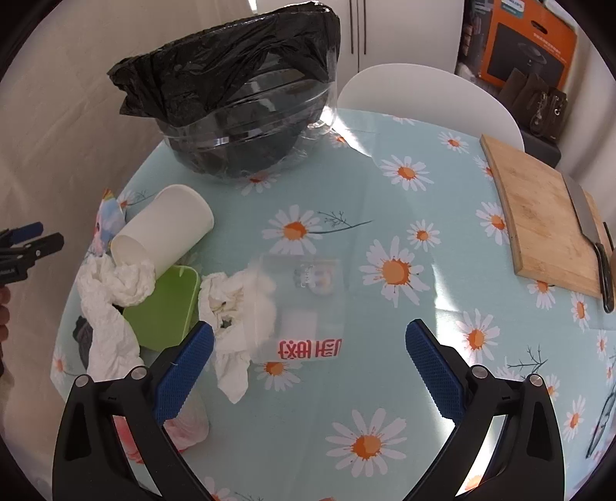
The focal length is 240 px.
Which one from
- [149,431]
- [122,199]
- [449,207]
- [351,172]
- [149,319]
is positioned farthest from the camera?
[122,199]

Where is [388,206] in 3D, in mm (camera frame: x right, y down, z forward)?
(87, -54, 240)

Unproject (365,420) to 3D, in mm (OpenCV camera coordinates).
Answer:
(45, 129, 150)

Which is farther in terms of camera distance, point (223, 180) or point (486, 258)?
point (223, 180)

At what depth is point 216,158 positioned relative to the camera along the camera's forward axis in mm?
216

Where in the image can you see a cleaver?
(593,239)

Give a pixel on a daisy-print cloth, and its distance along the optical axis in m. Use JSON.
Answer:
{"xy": [385, 385], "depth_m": 0.162}

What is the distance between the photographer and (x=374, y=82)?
1.157ft

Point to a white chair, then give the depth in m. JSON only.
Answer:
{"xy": [424, 93], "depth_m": 0.338}

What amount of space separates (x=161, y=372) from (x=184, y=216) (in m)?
0.171

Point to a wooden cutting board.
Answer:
[547, 224]

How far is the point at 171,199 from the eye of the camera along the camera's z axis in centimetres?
20.1

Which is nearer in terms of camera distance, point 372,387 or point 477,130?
point 372,387

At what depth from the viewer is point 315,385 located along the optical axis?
0.168 m

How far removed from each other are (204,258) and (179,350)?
0.168m

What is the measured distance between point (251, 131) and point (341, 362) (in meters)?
0.220

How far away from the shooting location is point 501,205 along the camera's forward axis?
0.747 feet

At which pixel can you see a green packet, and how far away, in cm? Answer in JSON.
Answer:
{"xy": [166, 308], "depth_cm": 19.1}

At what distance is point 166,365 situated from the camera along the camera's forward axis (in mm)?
69

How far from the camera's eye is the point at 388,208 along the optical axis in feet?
0.782

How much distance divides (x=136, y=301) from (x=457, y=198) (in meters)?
0.346

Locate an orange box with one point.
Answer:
(528,42)

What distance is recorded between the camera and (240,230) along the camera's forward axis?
24.4cm
